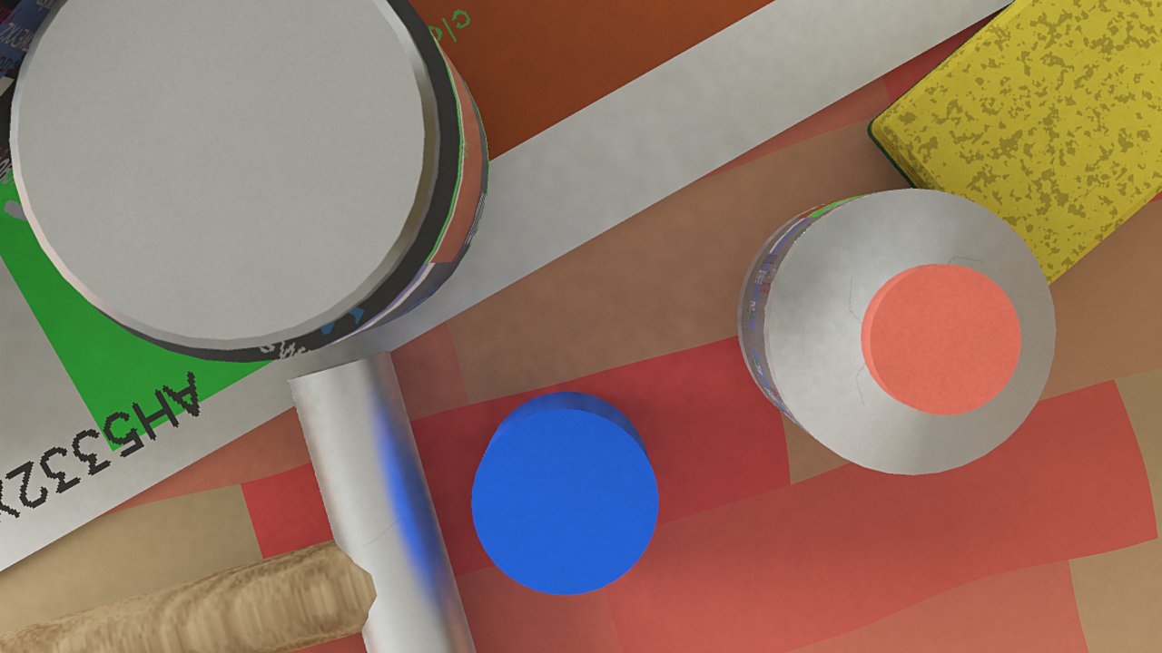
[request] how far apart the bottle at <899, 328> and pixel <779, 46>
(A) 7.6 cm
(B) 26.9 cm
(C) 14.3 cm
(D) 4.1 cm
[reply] (C)
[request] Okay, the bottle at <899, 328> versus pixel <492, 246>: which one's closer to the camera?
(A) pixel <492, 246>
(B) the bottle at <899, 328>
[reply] (B)
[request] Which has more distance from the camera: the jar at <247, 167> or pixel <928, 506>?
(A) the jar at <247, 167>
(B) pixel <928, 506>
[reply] (B)
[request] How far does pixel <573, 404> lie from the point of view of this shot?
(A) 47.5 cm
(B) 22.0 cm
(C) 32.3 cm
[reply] (A)
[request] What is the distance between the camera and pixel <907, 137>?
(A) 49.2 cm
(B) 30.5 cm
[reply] (A)
